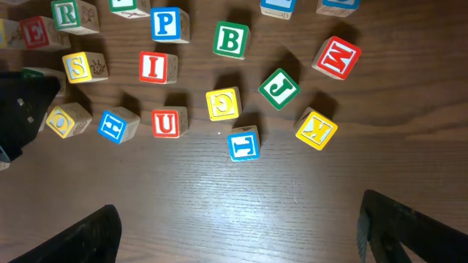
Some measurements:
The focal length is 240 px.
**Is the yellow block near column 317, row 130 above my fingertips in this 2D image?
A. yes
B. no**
A

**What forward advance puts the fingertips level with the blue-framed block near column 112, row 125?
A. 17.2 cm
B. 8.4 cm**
A

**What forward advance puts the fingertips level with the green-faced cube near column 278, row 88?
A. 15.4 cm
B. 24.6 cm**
A

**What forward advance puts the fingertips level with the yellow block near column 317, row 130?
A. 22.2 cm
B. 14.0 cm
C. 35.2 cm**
B

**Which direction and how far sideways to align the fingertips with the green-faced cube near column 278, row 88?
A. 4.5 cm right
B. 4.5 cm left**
A

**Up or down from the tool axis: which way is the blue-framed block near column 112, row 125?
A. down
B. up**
A

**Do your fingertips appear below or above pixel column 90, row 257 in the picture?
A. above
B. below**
A

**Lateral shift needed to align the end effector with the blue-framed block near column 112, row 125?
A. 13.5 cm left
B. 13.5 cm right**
A

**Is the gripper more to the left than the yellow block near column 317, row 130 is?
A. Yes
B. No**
A

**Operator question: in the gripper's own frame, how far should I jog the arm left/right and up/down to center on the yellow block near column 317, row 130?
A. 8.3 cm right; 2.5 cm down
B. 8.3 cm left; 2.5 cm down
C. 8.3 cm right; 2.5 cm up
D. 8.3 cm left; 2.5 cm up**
A

